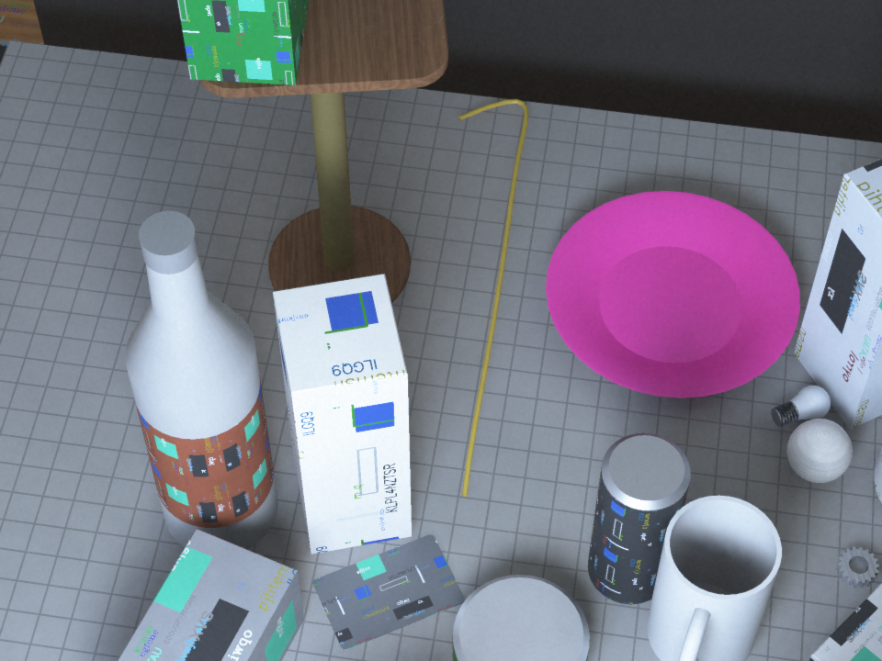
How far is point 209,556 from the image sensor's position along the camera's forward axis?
1.157 metres

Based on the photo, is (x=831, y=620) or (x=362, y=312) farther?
(x=831, y=620)

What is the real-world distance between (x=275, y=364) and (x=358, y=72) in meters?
0.294

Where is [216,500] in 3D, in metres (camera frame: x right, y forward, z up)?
(-0.140, 1.174, -0.106)

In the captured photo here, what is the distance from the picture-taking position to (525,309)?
4.419ft

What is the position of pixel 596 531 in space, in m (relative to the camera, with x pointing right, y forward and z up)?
(0.097, 1.169, -0.124)

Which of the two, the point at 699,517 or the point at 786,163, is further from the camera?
the point at 786,163

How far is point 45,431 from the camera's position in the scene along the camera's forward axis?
128.9 cm

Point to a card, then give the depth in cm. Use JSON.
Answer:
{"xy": [388, 591], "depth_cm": 122.1}

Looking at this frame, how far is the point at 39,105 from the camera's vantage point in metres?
1.455

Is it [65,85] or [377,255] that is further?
[65,85]

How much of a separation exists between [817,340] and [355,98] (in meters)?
0.411

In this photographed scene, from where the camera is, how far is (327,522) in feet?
3.955

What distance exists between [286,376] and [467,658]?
207mm

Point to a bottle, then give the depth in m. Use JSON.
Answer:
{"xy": [199, 396], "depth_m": 1.079}

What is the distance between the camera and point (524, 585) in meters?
1.186

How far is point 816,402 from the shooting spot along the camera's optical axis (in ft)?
4.191

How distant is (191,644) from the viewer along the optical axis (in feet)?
3.686

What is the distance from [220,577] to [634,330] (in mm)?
360
